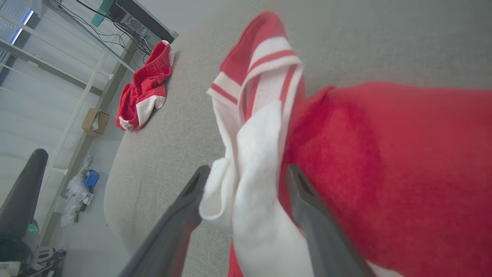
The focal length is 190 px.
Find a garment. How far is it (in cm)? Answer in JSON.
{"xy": [142, 98], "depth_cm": 31.1}
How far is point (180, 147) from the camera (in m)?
0.24
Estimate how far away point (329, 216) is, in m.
0.07
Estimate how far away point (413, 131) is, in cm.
8.6
